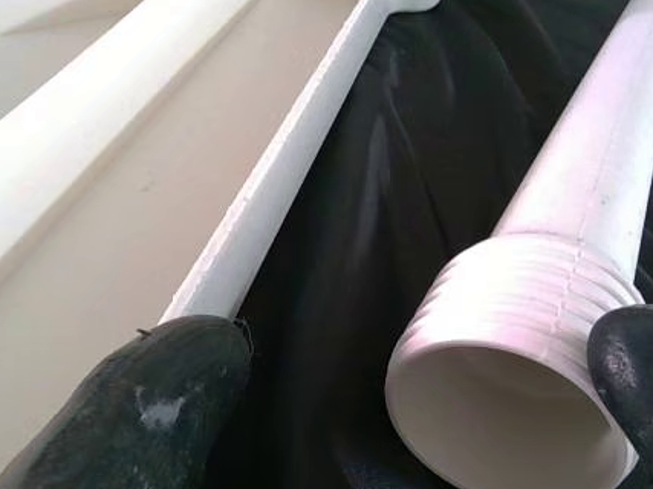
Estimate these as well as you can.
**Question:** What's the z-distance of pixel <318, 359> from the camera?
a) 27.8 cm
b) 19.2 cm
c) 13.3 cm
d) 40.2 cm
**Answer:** c

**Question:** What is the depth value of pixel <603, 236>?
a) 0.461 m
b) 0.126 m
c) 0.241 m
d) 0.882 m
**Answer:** b

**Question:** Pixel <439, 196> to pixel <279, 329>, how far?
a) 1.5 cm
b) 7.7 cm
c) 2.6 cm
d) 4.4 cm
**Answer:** b

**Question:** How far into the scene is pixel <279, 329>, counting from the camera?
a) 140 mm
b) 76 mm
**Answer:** a

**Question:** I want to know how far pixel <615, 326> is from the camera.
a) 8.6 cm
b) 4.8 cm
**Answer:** a

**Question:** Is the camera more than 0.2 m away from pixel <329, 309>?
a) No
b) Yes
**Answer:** a

